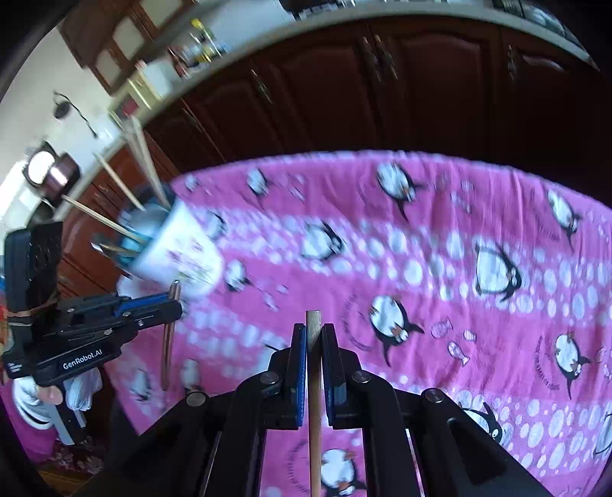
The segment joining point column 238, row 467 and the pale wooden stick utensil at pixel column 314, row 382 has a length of 7.2 cm.
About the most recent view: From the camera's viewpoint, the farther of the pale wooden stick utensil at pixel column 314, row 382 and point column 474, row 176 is point column 474, row 176.
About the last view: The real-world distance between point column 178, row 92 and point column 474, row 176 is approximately 110.9 cm.
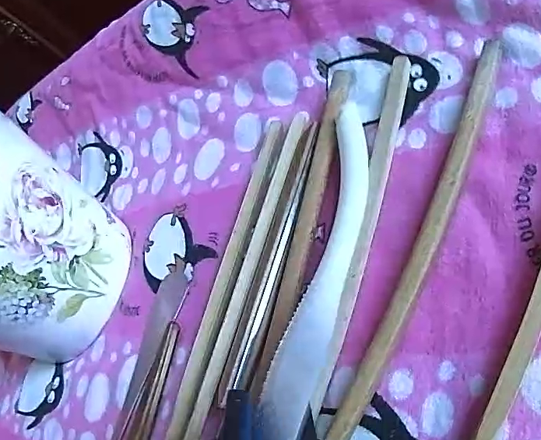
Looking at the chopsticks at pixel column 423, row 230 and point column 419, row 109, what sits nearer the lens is the chopsticks at pixel column 423, row 230.
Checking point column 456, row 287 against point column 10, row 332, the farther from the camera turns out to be point column 10, row 332.
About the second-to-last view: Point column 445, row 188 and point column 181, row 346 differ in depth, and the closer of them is point column 445, row 188.
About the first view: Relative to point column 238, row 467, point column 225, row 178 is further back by 30.7 cm.
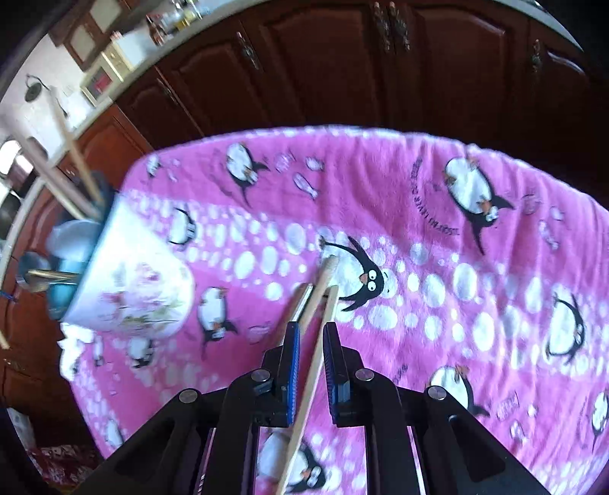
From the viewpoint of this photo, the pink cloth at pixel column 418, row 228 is 14.4 cm away.
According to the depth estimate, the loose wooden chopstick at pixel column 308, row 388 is 13.9 cm from the camera.
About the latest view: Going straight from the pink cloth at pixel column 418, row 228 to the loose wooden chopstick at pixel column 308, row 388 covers 12.9 cm.
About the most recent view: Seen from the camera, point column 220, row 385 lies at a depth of 15.8 cm.
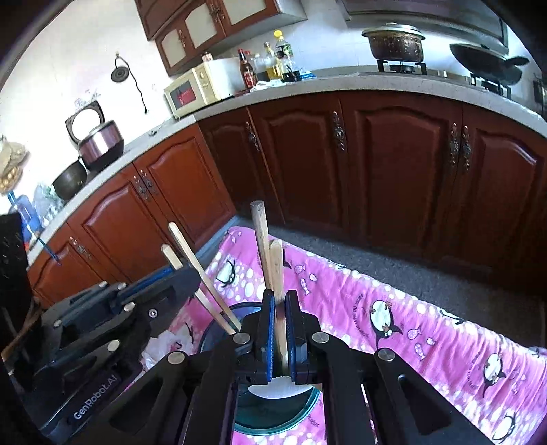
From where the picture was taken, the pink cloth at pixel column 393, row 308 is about 22.7 cm away.
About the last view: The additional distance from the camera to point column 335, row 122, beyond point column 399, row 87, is 22.5 cm.
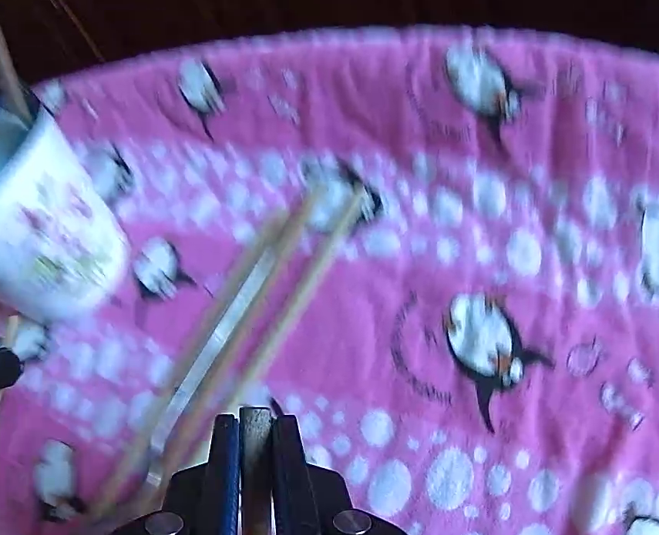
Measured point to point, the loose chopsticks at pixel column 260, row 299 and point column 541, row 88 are 18.9 cm apart.
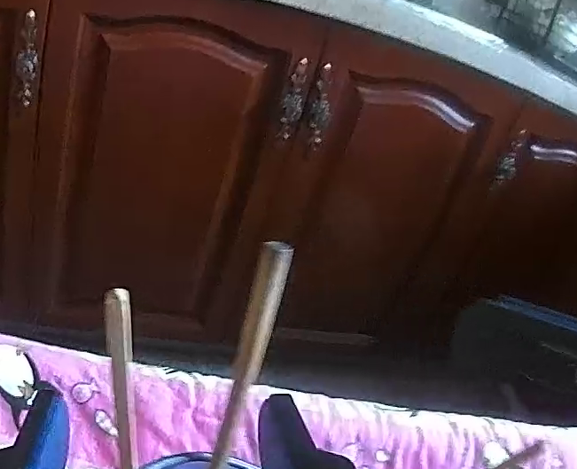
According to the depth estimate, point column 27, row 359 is 32.4 cm from the camera.
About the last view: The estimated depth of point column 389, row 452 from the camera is 38.0 cm.
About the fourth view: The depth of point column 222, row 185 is 124.4 cm.
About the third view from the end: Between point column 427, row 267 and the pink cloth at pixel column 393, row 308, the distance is 80.4 cm.
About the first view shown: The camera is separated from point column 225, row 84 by 64.1 cm.
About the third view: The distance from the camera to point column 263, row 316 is 17.2 cm.
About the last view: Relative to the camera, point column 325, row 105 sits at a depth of 84.7 cm.
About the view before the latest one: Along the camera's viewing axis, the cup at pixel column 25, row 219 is 21.0 cm out.
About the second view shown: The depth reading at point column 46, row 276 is 19.6 cm.
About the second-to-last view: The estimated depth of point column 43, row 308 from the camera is 25.7 cm.
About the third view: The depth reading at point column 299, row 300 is 16.7 cm.
